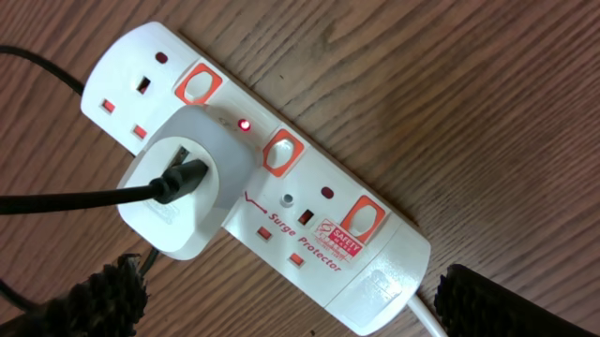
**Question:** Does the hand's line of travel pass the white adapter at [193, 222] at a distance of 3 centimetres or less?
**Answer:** No.

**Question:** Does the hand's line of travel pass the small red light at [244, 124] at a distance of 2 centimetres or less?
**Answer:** No.

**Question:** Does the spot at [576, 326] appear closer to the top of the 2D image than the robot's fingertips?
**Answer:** No.

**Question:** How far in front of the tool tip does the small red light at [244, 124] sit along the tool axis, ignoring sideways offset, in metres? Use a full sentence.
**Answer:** The axial distance from the jaws to the small red light at [244, 124] is 0.077 metres.

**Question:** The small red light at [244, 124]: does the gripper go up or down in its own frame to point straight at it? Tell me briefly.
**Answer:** It's up.

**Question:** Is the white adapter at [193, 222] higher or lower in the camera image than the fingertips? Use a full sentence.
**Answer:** In the camera image, the white adapter at [193, 222] appears higher than the fingertips.

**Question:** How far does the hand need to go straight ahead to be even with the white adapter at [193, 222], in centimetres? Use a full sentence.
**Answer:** The approach-axis offset between the TCP and the white adapter at [193, 222] is 3.5 centimetres.

